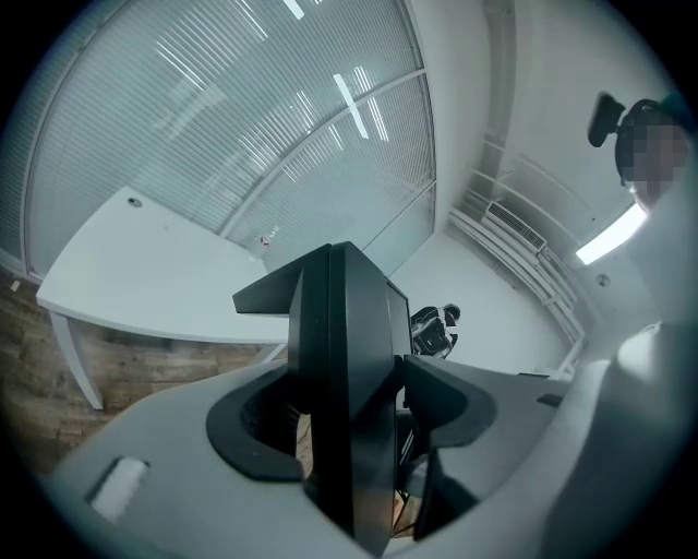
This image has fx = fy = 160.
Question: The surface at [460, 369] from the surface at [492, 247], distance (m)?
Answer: Straight line: 2.860 metres.

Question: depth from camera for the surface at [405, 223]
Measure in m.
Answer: 1.824 metres, roughly.

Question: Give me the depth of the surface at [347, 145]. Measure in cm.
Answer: Somewhere near 81.5 centimetres.

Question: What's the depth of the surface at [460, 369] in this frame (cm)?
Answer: The camera is 7.3 centimetres from the surface at [460, 369].

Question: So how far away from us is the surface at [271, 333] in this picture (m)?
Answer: Estimated at 0.581 metres.

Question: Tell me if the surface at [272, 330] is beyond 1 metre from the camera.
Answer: no

